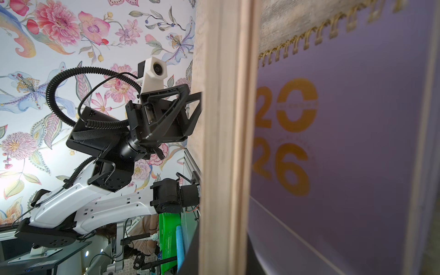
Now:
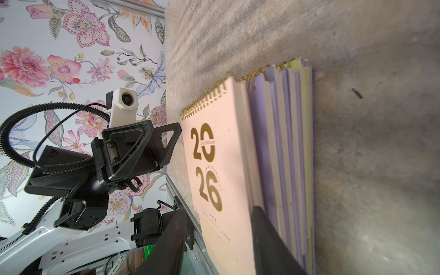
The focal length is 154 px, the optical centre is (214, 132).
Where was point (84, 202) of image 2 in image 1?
[113, 164]
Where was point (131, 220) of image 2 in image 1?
[151, 187]
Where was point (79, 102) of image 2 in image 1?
[109, 66]
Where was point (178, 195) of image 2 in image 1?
[197, 170]
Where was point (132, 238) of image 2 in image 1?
[151, 204]
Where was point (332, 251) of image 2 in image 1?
out of view
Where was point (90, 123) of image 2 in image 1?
[116, 88]
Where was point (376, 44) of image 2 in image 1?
out of view
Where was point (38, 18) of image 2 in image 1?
out of view
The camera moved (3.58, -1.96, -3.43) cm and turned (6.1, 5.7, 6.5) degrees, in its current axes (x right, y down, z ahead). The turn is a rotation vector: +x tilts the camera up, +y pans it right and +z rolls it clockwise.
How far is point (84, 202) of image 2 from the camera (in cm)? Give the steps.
Same point in image 1: (113, 164)
Lens distortion: small
Without the rotation = (113, 164) rotated by (-6.1, -5.7, -6.5) degrees = (91, 198)
Shift in x = 91 − 84 = 7 px, too small to triangulate
Estimated depth ≈ 25.8 cm
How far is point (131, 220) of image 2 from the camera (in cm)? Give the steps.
Same point in image 1: (151, 187)
Lens distortion: small, but non-square pixels can throw off triangulation
Estimated depth ≈ 44.7 cm
